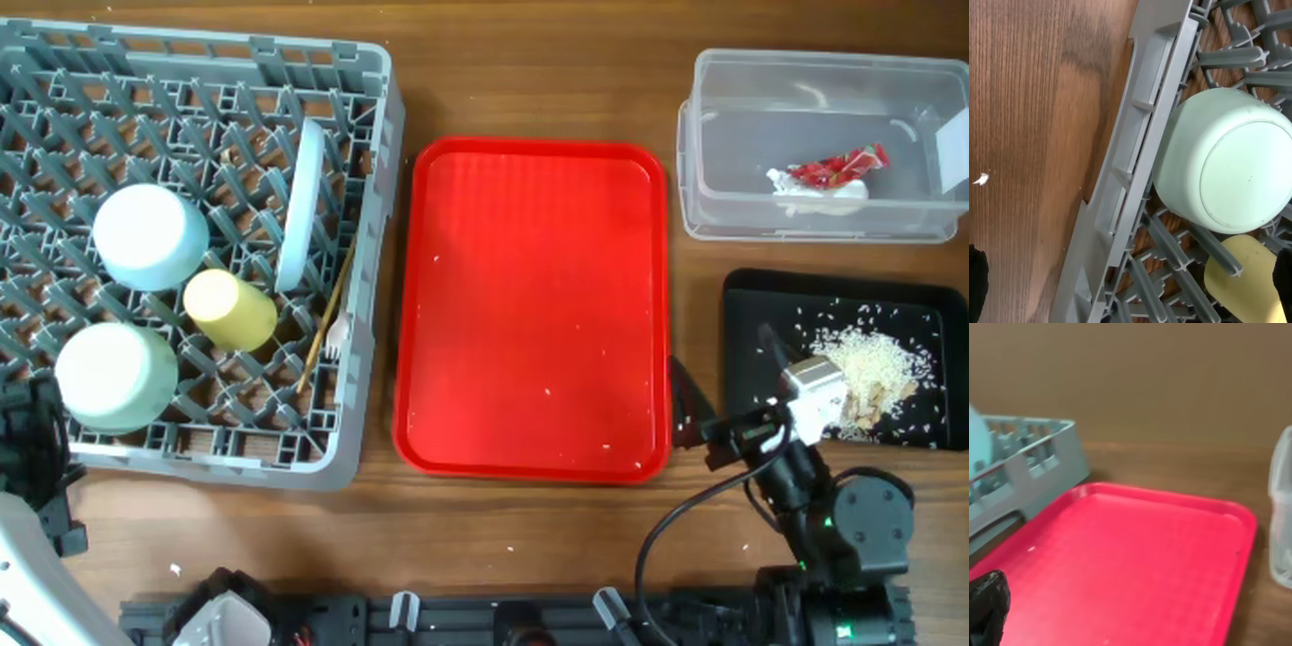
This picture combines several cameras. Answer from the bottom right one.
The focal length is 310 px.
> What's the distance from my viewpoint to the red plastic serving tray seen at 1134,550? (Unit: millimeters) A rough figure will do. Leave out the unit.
387
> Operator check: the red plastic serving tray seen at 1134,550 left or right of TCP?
left
